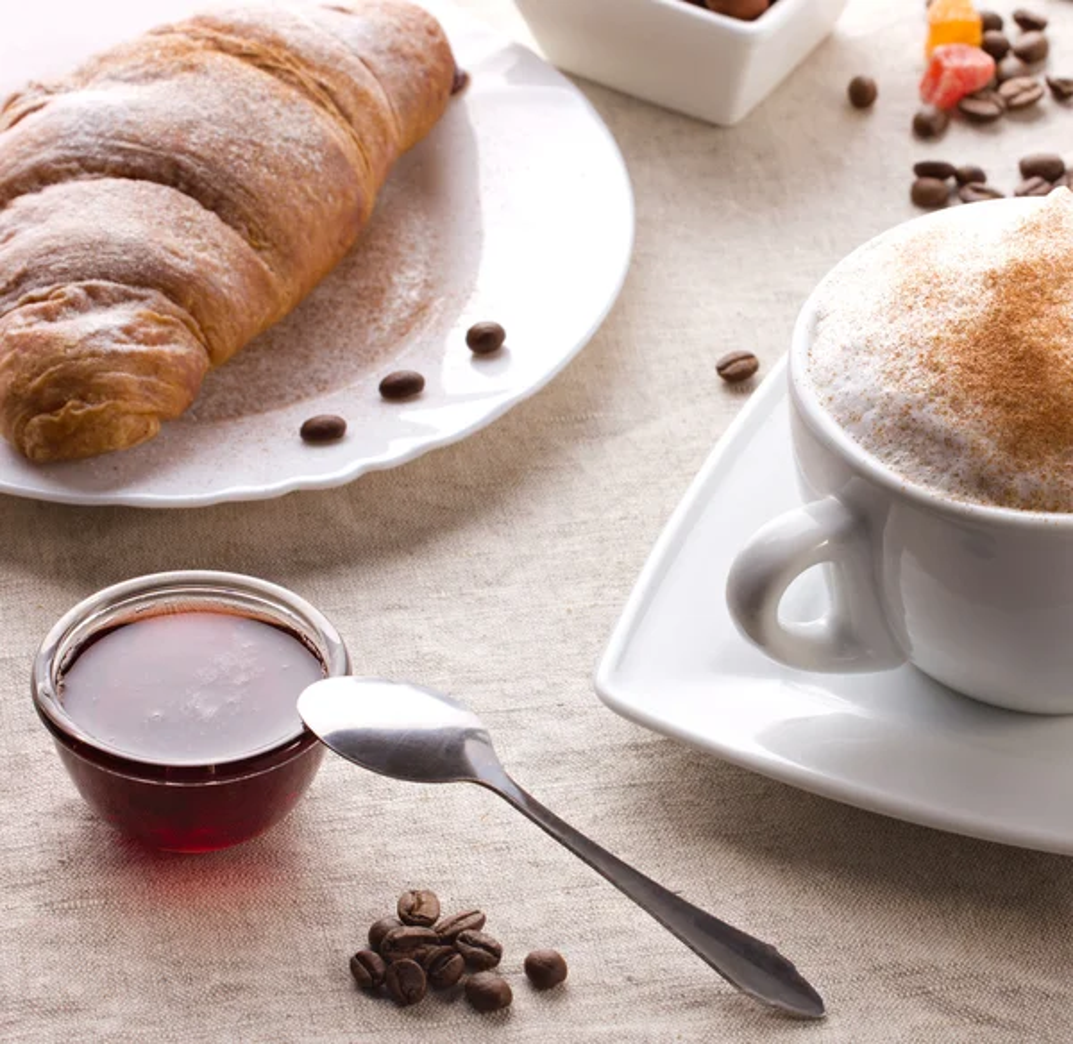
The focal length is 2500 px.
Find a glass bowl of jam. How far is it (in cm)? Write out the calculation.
Pixel: (186, 705)
Edge pixels: (43, 719), (347, 673)
Size in the image = sqrt((347 - 43)^2 + (719 - 673)^2) = 307 px
Physical size ≈ 6.8 cm
Depth = focal length * physical size / size in the image = 2500 * 6.8 / 307 = 55.4 cm
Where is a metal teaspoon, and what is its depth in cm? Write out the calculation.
Pixel: (471, 757)
Edge pixels: (317, 681), (821, 1007)
Size in the image = sqrt((821 - 317)^2 + (1007 - 681)^2) = 600 px
Physical size ≈ 13.0 cm
Depth = focal length * physical size / size in the image = 2500 * 13.0 / 600 = 54.2 cm
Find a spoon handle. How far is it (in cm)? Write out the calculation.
Pixel: (680, 917)
Edge pixels: (483, 778), (823, 1014)
Size in the image = sqrt((823 - 483)^2 + (1014 - 778)^2) = 414 px
Physical size ≈ 8.7 cm
Depth = focal length * physical size / size in the image = 2500 * 8.7 / 414 = 52.5 cm
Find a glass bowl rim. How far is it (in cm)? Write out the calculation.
Pixel: (145, 596)
Edge pixels: (31, 692), (338, 639)
Size in the image = sqrt((338 - 31)^2 + (692 - 639)^2) = 312 px
Physical size ≈ 7.0 cm
Depth = focal length * physical size / size in the image = 2500 * 7.0 / 312 = 56.1 cm
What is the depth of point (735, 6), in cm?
82.4
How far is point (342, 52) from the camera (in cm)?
76.8
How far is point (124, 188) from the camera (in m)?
0.703
